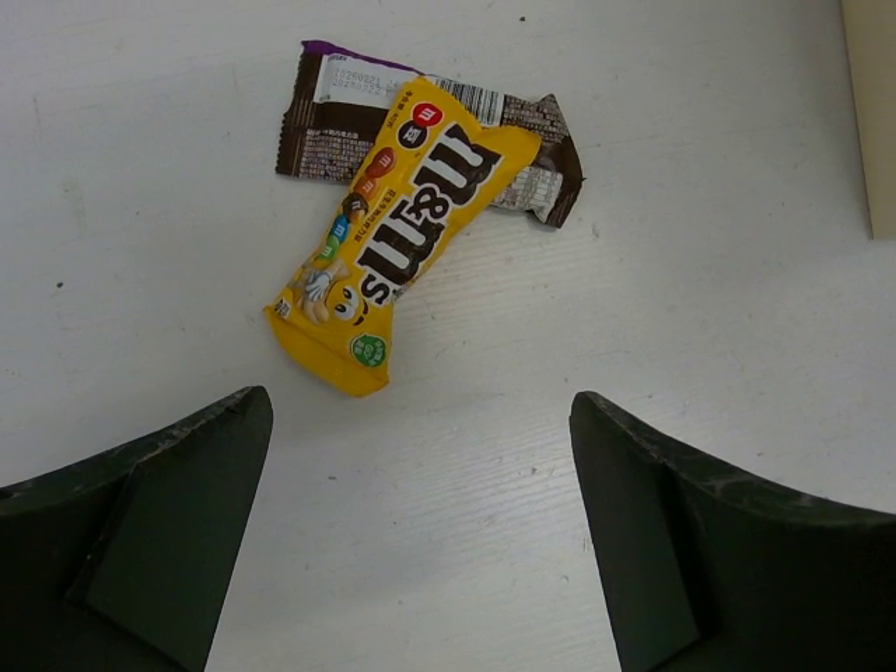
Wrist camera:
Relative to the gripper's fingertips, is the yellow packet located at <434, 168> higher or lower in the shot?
higher
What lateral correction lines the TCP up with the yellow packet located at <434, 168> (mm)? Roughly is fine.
3 to the right
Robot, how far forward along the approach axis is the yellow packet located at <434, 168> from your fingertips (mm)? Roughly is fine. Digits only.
111
